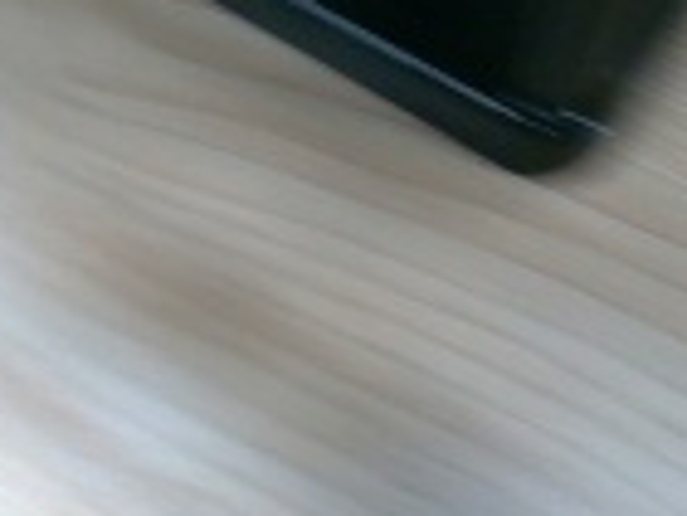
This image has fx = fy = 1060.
estimated depth of the surface at 7,435 (cm):
15.6
estimated depth of the surface at 679,226 (cm):
17.3
estimated depth of the surface at 450,284 (cm):
16.8
estimated depth of the surface at 60,435 (cm):
15.6
estimated depth of the surface at 504,275 (cm):
16.9
